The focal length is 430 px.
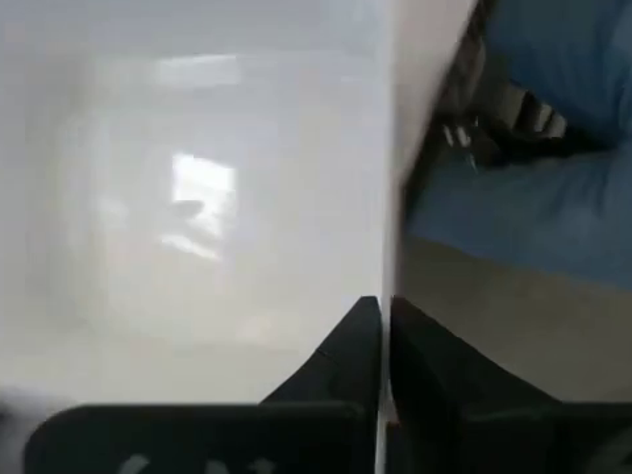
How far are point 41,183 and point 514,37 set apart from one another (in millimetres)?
405

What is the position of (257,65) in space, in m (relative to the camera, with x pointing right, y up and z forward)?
(-0.044, 0.130, 0.328)

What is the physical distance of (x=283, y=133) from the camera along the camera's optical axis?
0.34 m

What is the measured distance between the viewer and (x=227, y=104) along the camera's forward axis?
12.96 inches

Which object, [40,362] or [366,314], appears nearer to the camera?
[366,314]

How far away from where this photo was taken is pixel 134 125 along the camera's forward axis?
12.71 inches

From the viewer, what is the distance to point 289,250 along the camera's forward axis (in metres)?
0.35

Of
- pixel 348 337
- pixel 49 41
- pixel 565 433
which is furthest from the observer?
pixel 49 41

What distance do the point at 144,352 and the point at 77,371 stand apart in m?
0.05

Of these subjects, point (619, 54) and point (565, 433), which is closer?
point (565, 433)

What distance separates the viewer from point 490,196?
0.38 meters

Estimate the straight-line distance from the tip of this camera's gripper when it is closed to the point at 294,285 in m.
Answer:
0.25

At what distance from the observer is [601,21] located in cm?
33.9

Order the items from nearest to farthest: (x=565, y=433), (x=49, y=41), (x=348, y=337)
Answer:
(x=565, y=433)
(x=348, y=337)
(x=49, y=41)

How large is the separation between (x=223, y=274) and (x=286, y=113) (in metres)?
0.14

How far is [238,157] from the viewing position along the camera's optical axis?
0.34 m

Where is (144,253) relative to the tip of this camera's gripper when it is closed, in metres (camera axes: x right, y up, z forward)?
(-0.149, 0.007, 0.229)

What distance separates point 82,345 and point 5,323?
5.4 cm

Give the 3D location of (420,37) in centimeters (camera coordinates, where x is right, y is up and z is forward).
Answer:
(8.7, 16.5, 34.7)

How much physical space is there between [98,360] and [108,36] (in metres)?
0.24

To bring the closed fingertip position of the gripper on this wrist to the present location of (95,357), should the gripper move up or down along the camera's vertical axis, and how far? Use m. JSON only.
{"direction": "down", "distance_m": 0.074}

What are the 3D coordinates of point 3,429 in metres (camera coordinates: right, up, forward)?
(-0.225, -0.140, 0.320)

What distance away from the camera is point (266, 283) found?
35.0 cm

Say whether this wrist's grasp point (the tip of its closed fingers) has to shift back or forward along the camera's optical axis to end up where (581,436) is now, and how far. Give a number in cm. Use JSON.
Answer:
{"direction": "back", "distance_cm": 7.5}

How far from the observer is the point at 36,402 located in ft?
1.10

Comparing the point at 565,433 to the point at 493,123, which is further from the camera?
the point at 493,123
